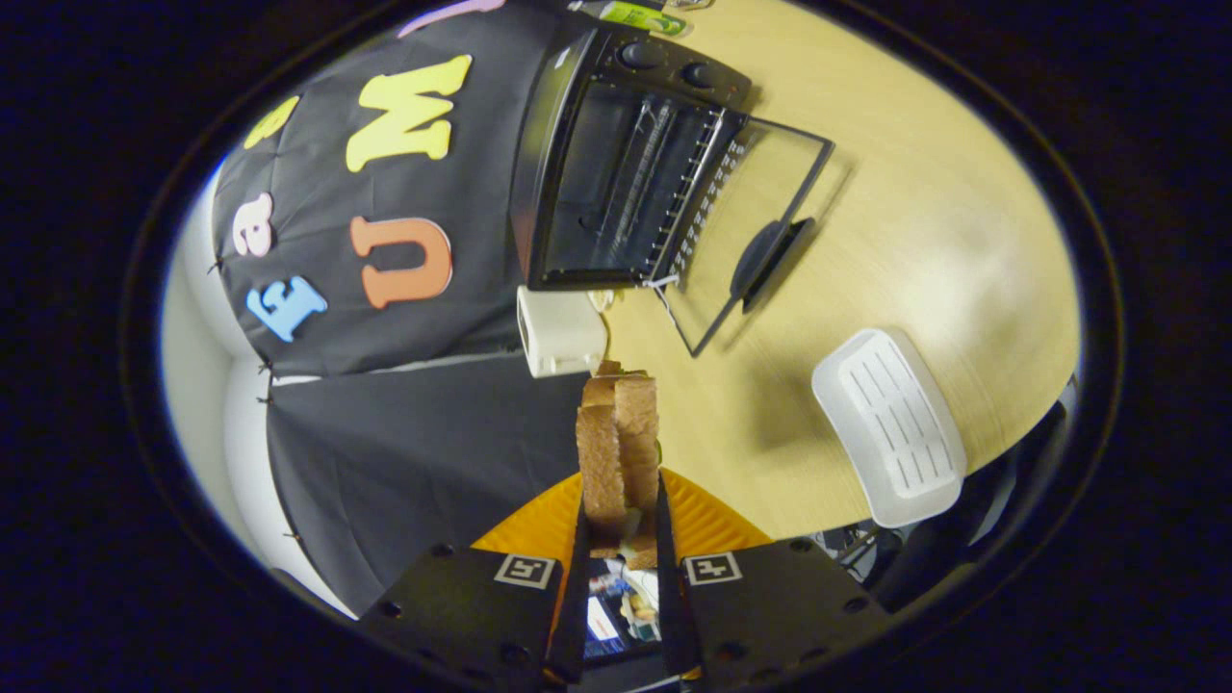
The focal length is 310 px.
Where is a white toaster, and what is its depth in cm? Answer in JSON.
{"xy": [558, 332], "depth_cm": 54.0}
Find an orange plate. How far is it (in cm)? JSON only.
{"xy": [713, 520], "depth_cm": 9.1}
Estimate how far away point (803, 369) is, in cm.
23.5
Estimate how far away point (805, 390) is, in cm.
23.5
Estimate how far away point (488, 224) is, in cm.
63.7
